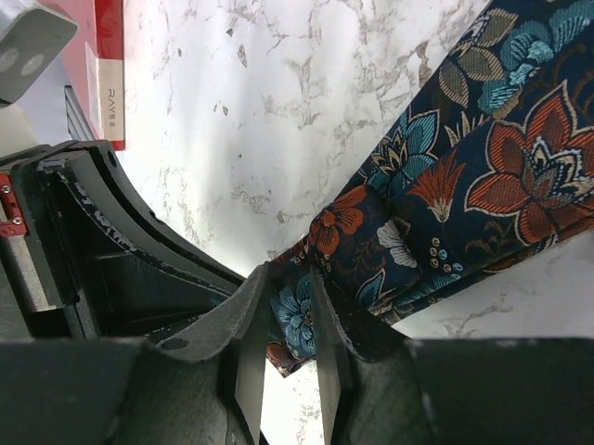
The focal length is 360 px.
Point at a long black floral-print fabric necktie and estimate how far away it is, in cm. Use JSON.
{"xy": [477, 181], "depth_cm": 9.4}
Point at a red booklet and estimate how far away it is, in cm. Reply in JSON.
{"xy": [94, 56], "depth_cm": 30.8}
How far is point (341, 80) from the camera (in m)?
0.136
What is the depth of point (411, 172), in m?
0.114
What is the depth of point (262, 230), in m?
0.202
